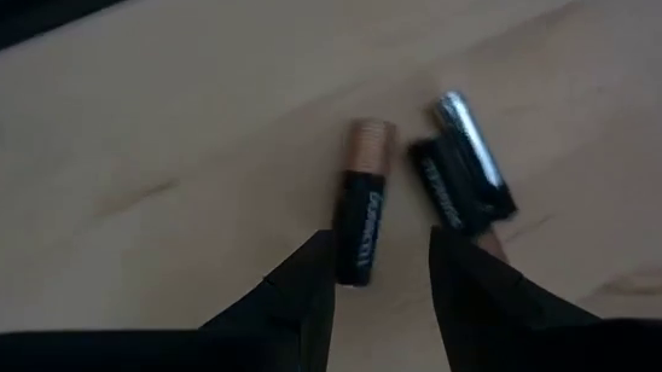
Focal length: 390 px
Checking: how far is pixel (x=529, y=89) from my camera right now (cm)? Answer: 13.2
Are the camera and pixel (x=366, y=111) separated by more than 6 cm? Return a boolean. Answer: True
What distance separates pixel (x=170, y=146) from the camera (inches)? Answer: 4.8
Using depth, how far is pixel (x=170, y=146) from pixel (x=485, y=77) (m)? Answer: 0.104
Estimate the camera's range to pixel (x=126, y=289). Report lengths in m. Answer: 0.119
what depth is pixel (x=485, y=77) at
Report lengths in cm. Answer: 13.0
